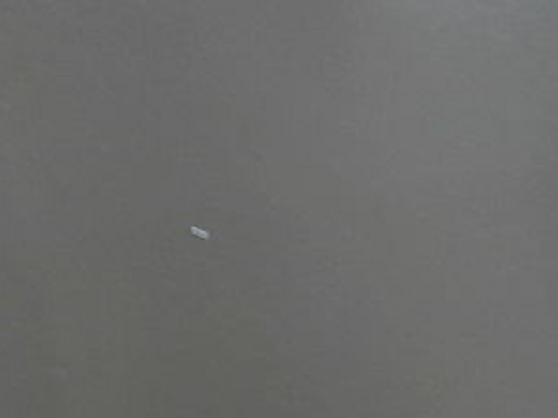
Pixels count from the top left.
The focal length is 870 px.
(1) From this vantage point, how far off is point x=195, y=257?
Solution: Around 33 centimeters.
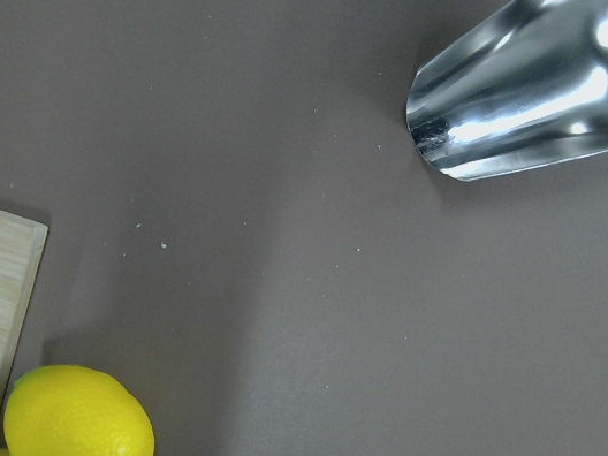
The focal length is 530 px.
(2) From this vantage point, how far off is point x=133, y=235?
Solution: Around 33 centimeters.
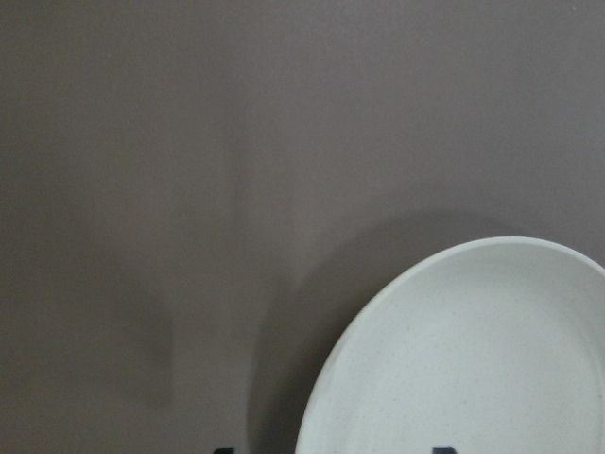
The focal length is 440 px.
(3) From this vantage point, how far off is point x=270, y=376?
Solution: Around 19 centimeters.
